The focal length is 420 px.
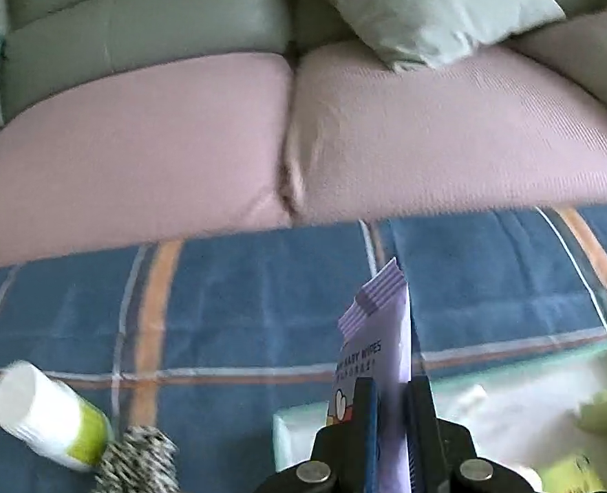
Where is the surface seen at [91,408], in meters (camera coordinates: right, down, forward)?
(-0.172, 0.119, 0.286)

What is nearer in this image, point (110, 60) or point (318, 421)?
point (318, 421)

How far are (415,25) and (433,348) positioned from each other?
54.7 cm

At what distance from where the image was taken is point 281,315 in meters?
0.350

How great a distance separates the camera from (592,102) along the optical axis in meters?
0.540

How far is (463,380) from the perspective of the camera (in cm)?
26.2

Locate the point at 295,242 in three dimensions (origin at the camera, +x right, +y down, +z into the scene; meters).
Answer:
(-0.008, -0.004, 0.409)

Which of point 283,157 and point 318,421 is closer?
point 318,421

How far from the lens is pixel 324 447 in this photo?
83mm

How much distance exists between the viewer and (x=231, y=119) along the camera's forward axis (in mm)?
613

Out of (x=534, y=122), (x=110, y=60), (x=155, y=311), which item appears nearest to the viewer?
(x=155, y=311)

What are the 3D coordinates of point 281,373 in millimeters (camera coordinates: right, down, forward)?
(-18, 97, 314)

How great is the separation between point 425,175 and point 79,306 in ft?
1.322

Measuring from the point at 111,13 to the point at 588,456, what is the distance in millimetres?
1087

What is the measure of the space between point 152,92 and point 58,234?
0.347 metres

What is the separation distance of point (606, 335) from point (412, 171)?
280 mm

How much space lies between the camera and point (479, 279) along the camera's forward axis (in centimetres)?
35.1

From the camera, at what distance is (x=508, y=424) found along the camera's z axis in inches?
10.18

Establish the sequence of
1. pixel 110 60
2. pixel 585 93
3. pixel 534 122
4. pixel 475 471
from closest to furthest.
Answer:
pixel 475 471 < pixel 534 122 < pixel 585 93 < pixel 110 60

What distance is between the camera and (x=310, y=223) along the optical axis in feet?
1.562

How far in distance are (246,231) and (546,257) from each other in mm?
317

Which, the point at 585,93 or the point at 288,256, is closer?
the point at 288,256

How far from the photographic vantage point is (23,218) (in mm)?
516
